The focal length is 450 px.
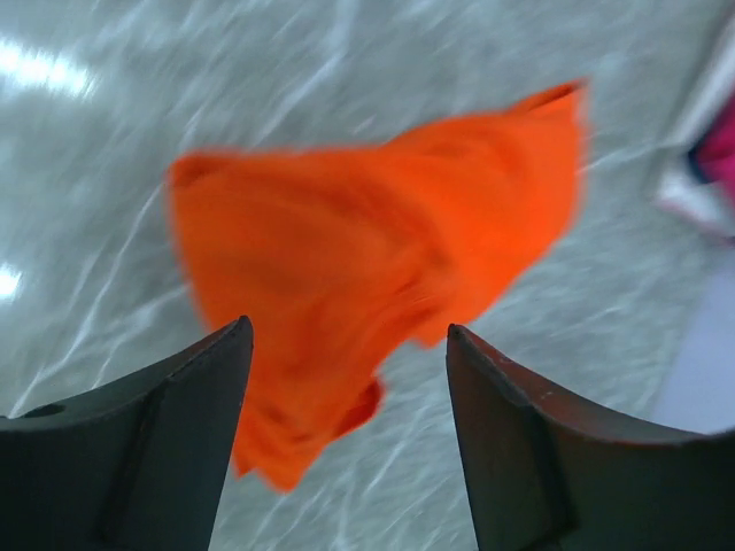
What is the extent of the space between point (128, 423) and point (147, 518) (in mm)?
21

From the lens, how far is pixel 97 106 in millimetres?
232

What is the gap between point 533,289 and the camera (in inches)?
17.66

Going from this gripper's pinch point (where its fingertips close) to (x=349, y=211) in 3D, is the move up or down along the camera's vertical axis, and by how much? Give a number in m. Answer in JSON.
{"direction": "up", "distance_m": 0.057}

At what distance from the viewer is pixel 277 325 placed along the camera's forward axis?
10.40 inches

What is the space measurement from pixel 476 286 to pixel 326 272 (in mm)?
137

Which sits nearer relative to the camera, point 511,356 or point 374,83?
point 374,83

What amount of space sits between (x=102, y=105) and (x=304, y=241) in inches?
4.98

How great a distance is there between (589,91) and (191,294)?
38.5 centimetres

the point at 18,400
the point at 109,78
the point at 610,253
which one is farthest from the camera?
the point at 610,253

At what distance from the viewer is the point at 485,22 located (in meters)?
0.333

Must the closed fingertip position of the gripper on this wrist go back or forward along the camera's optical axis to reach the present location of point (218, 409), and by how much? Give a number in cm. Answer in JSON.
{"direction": "back", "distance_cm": 3.1}

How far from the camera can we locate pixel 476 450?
4.30 inches

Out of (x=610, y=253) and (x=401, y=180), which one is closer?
(x=401, y=180)

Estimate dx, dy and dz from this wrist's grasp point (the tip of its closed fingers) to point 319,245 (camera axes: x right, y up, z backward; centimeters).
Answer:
(-2.0, 3.7, -10.7)

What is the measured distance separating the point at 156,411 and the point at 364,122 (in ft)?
0.865

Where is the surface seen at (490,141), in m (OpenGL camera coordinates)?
(0.091, 0.100, -0.326)

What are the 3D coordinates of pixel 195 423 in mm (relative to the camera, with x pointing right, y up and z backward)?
(-39, -33, -102)

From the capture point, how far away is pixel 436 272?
0.312 meters

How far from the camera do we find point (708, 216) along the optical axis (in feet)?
1.637

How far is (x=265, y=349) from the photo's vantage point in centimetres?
26.9

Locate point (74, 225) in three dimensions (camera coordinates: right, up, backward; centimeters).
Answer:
(-15.8, 2.9, -24.1)

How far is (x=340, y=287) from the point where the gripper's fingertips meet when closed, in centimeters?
12.0

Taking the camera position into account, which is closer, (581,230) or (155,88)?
(155,88)

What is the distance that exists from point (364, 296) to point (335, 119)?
0.391 ft

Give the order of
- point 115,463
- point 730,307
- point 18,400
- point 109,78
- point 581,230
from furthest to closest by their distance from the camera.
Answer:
1. point 730,307
2. point 581,230
3. point 18,400
4. point 109,78
5. point 115,463

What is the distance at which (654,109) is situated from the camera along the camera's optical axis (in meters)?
0.463
